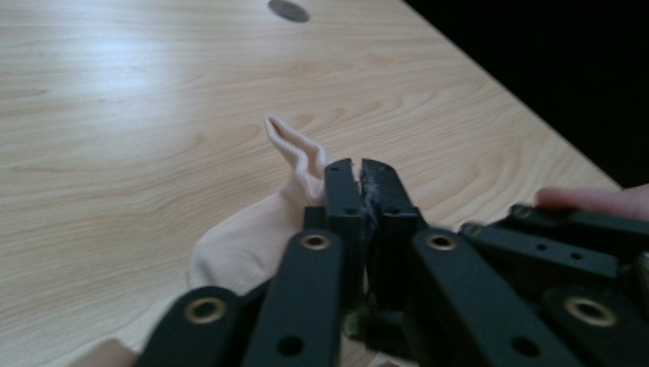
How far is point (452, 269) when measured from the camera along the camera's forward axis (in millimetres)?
64

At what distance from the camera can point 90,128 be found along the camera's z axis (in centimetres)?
20.0

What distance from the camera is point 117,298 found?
15.1cm

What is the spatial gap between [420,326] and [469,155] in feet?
0.964

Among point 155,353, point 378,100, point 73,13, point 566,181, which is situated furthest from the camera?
point 566,181

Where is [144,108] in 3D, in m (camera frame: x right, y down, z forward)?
(-0.119, -0.050, 0.225)

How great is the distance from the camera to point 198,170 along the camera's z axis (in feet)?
0.687

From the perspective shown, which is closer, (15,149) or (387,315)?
(387,315)

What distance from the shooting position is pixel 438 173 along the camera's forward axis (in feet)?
0.973

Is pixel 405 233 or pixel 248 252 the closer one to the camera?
pixel 405 233

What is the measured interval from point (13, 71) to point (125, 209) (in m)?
0.121

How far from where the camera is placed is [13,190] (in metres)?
0.163

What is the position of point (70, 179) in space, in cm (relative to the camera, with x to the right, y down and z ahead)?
(-13.3, -0.2, 17.7)

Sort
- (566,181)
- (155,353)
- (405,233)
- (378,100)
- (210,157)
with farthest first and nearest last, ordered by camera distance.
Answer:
(566,181) → (378,100) → (210,157) → (405,233) → (155,353)

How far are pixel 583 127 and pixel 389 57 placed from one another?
34.2cm

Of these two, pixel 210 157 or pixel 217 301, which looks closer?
pixel 217 301

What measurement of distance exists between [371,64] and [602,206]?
0.933ft

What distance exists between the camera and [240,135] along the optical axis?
0.241 metres

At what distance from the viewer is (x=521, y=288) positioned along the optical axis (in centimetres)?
11.4

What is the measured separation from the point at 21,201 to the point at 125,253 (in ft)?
0.180

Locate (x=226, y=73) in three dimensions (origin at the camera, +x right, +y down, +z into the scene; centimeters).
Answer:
(-8.0, -8.9, 27.8)

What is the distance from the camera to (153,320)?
0.151 meters

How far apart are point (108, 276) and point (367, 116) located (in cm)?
23.4
